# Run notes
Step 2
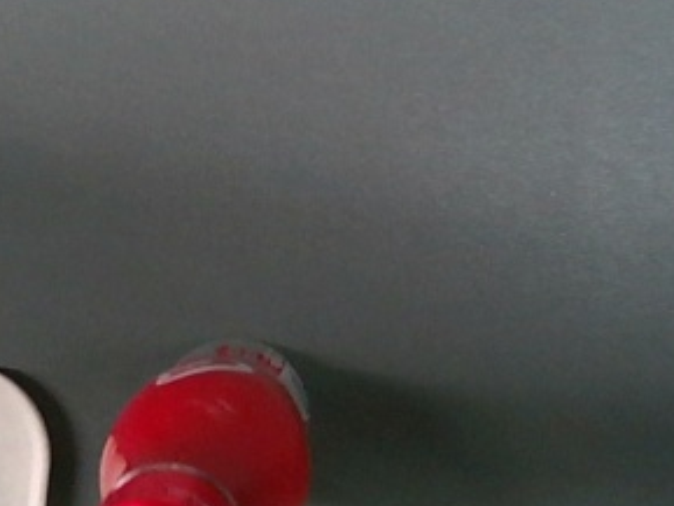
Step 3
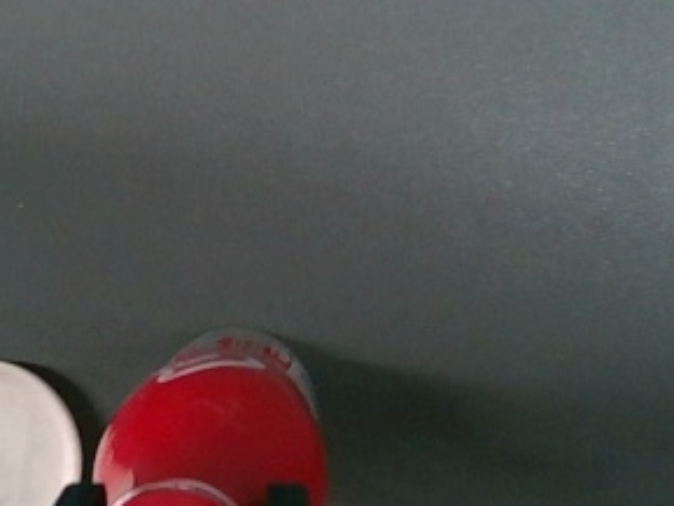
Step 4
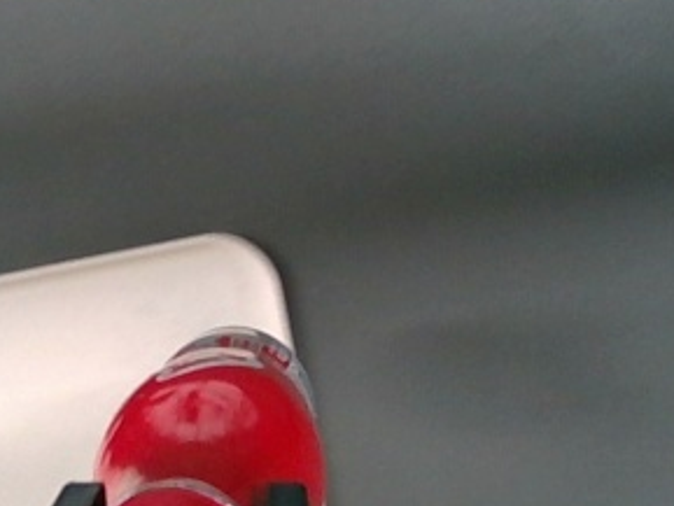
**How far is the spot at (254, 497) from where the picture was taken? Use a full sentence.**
The spot at (254, 497) sits 157 mm from the camera.

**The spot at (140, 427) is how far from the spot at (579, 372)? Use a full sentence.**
A string stretched from the spot at (579, 372) to the spot at (140, 427) would measure 346 mm.

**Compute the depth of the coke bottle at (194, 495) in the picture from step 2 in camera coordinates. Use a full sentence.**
The range from the camera to the coke bottle at (194, 495) in the picture from step 2 is 171 mm.

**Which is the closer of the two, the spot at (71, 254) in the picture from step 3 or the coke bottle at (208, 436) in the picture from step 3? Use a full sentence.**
From the camera's viewpoint, the closer of the spot at (71, 254) in the picture from step 3 and the coke bottle at (208, 436) in the picture from step 3 is the coke bottle at (208, 436) in the picture from step 3.

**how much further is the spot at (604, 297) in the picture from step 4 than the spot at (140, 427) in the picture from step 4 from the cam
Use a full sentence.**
From the viewpoint, the spot at (604, 297) in the picture from step 4 is farther than the spot at (140, 427) in the picture from step 4 by approximately 307 mm.

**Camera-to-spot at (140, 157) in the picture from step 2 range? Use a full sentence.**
The distance between the lens and the spot at (140, 157) in the picture from step 2 is 327 mm.

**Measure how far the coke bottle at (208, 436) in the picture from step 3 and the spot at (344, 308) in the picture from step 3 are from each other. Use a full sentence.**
From the coke bottle at (208, 436) in the picture from step 3 to the spot at (344, 308) in the picture from step 3 it is 128 mm.

